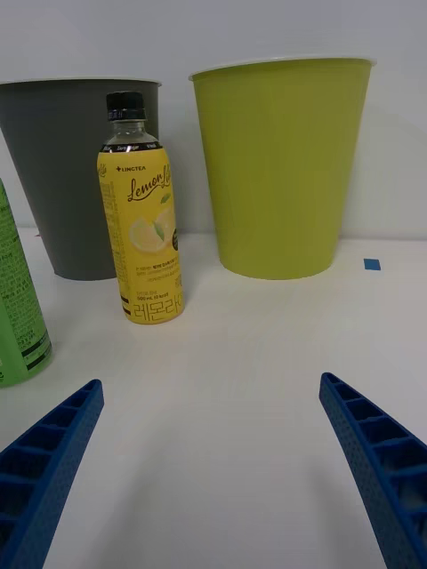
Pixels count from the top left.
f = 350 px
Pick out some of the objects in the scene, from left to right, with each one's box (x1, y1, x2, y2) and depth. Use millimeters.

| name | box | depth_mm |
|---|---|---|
| dark gray bin | [0, 78, 160, 280] | 365 |
| yellow lemon drink bottle | [97, 92, 183, 325] | 283 |
| yellow-green bin | [190, 57, 374, 279] | 351 |
| blue square sticker | [364, 259, 381, 270] | 460 |

